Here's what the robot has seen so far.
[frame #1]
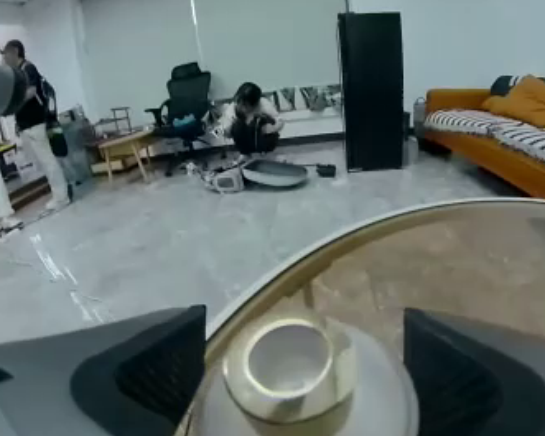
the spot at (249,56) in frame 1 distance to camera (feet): 9
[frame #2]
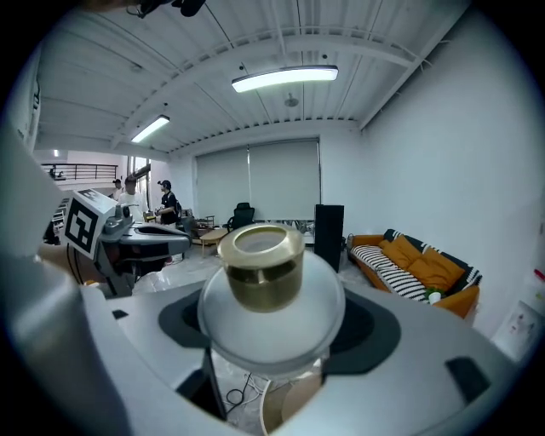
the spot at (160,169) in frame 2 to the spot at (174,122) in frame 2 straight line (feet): 9
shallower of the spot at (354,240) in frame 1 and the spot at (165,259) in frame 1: spot at (354,240) in frame 1
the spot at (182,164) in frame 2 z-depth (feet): 11
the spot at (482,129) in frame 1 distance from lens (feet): 3
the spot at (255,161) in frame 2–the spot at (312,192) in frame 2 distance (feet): 5
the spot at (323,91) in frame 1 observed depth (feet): 9
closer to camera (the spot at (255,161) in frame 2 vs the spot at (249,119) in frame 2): spot at (249,119) in frame 2
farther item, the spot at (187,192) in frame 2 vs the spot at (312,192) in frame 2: spot at (187,192) in frame 2
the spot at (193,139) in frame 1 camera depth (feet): 9
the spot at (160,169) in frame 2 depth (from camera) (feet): 12
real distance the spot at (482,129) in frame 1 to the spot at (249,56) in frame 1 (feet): 8
